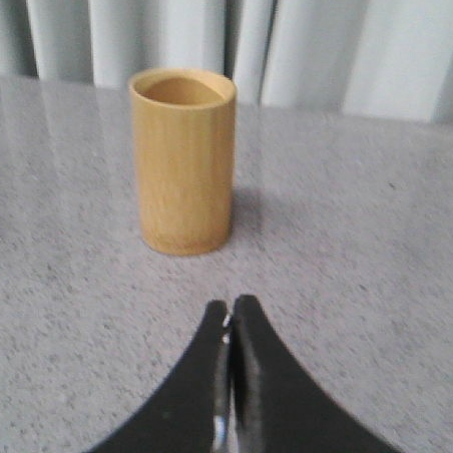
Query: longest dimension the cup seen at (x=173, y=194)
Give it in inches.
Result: about 5.8 in
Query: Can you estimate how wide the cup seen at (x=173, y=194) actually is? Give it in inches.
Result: about 2.9 in
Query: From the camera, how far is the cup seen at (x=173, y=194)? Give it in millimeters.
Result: about 367 mm
